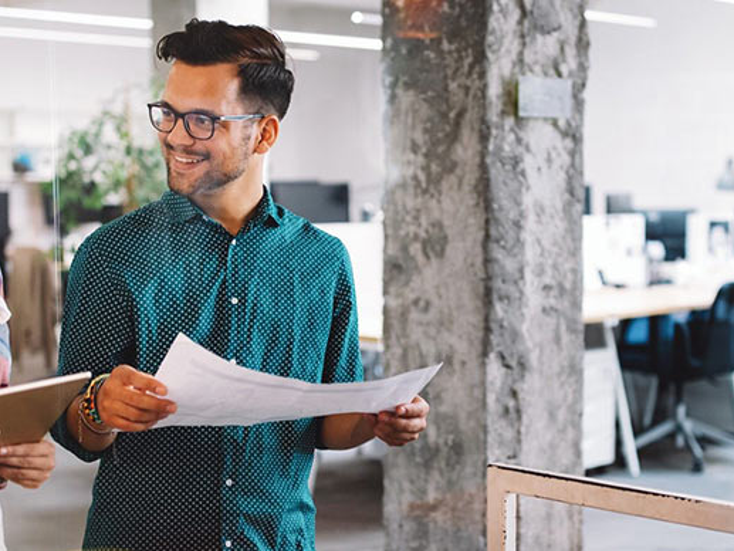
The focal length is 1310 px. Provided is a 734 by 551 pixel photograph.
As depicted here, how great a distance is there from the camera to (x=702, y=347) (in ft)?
18.1

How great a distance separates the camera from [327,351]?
6.04 ft

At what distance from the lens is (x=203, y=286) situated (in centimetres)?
178

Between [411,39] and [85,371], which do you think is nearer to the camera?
[85,371]

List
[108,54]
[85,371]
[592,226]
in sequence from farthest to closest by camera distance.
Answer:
[592,226] > [108,54] > [85,371]

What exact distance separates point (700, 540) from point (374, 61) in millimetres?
1614

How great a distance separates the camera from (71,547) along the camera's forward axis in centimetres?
188

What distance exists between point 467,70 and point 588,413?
2439 mm

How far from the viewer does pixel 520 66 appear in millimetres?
3384

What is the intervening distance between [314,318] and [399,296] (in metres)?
1.64

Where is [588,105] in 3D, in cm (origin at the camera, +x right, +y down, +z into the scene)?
(71, -54, 416)

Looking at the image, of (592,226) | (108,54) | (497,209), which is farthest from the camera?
(592,226)

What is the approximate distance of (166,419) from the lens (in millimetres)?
1524

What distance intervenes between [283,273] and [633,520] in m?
0.88

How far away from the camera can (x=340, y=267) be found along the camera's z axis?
1.90 m

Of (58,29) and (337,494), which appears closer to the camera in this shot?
(58,29)

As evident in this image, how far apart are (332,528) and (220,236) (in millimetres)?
2635

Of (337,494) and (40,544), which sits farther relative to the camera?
(337,494)

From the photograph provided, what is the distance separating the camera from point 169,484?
68.9 inches

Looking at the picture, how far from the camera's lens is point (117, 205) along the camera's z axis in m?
2.17

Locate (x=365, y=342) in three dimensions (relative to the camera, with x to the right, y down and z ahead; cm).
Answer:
(0, 19, 370)

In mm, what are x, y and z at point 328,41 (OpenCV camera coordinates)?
(-92, -568, 3203)

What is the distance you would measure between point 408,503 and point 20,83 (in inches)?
76.9
